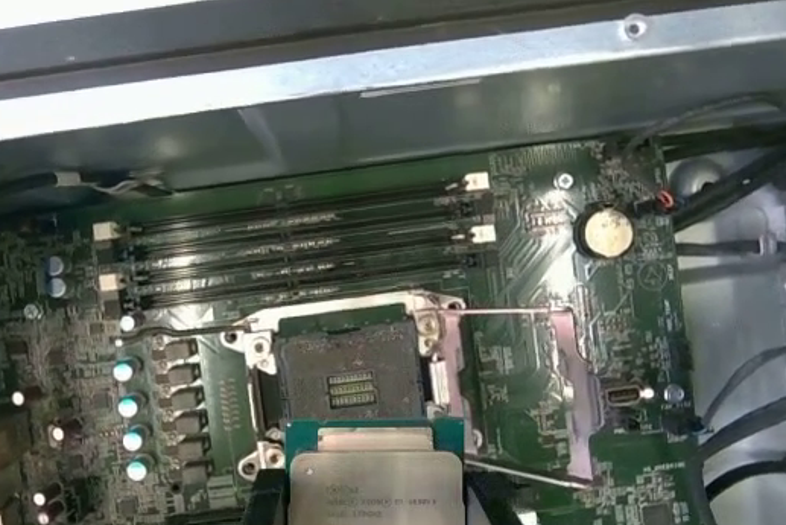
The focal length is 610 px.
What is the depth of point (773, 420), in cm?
20.2
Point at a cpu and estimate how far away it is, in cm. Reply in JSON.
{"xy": [373, 521], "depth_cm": 14.8}
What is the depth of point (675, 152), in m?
0.27
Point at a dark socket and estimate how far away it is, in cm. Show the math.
Pixel: (350, 378)
Endpoints: (281, 382), (420, 367)
Apparent size = √((420 − 281)² + (382 − 367)²) = 140 px
Actual size ≈ 5.8 cm
Distance = focal length × actual size / apparent size = 610 × 5.8 / 140 = 25.3 cm
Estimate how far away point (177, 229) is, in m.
0.25
